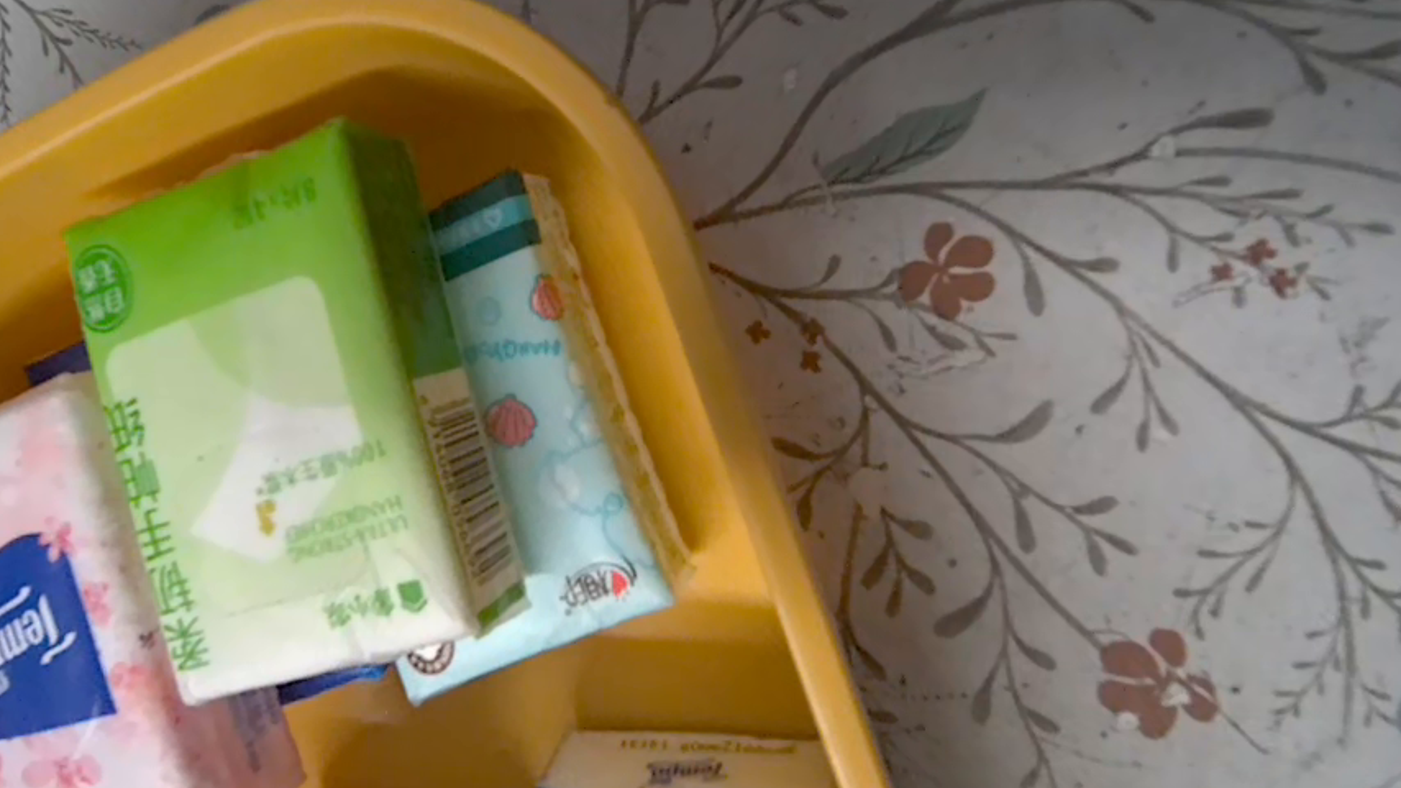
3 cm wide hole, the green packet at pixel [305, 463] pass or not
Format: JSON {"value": false}
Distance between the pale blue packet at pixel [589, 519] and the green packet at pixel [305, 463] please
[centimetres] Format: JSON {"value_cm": 4.9}
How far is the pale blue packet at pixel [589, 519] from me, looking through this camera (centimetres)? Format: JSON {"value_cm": 18.9}
